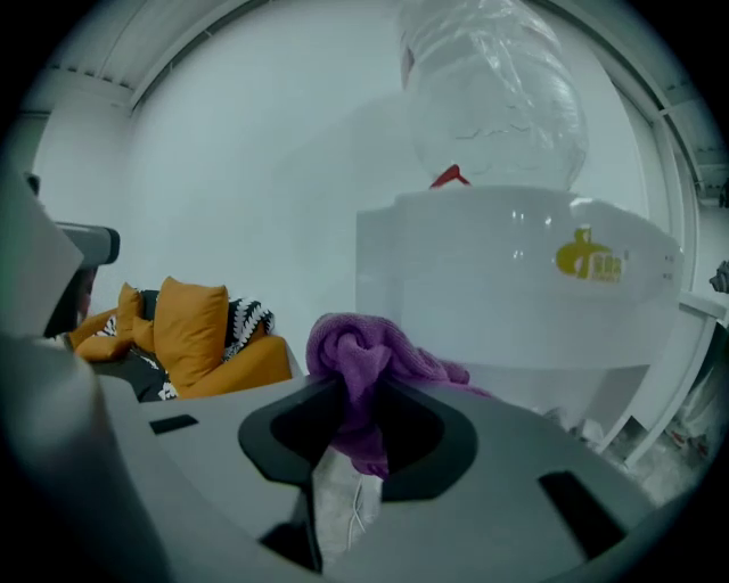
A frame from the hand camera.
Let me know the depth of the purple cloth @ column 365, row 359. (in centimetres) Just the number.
9.5

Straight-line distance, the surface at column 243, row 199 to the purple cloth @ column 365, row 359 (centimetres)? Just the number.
63.6

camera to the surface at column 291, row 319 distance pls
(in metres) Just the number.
0.527

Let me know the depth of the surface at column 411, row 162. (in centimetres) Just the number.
37.0

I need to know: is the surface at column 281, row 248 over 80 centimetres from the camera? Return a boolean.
false

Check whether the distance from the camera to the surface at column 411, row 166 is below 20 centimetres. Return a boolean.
false

